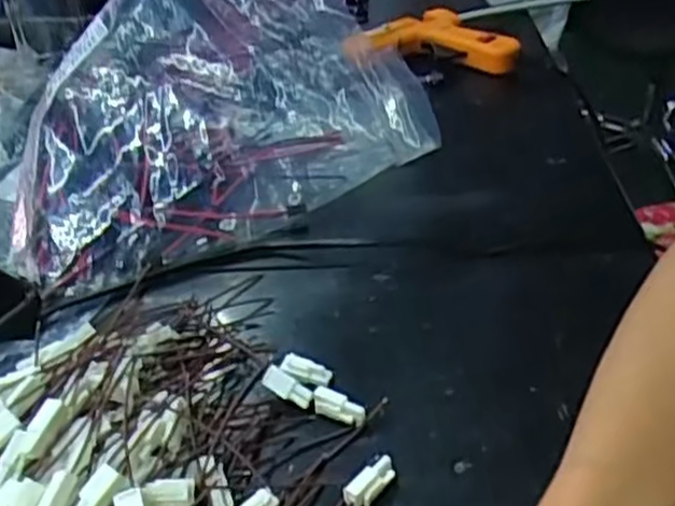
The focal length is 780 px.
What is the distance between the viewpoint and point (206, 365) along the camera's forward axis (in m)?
0.39

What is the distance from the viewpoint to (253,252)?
47.3 centimetres

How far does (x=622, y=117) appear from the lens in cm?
181.8

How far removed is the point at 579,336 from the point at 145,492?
0.740 feet

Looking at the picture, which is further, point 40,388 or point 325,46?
point 325,46

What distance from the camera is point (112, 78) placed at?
0.48 meters

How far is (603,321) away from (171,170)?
0.860 feet

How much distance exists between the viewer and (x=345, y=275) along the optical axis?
0.45m

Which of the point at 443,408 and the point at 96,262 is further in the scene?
the point at 96,262

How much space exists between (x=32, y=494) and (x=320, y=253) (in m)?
0.22

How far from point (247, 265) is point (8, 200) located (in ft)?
0.65

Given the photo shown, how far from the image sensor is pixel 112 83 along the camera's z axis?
47.8cm

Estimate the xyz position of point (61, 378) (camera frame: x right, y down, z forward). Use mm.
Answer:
(-121, 55, 336)

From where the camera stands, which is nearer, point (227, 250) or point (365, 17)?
point (227, 250)

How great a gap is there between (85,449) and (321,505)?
0.327 feet

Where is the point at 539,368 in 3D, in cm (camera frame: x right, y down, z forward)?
(9.7, 5.6, 38.4)

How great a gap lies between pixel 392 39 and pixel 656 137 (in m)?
1.45

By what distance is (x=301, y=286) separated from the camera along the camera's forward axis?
17.54 inches

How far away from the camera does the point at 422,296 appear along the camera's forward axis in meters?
0.43

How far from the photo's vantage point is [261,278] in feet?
1.49

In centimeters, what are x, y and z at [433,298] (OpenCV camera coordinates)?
(5.2, 2.5, 42.9)

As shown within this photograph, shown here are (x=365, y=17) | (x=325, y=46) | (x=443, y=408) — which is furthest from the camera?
(x=365, y=17)

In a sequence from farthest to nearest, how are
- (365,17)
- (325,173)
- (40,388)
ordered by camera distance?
(365,17), (325,173), (40,388)
